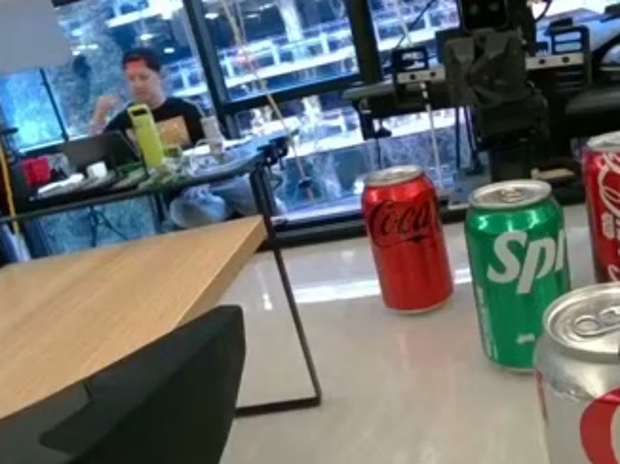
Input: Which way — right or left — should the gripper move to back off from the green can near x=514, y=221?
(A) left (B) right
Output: (A)
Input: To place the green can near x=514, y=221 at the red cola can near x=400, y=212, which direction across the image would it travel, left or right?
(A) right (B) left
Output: (B)
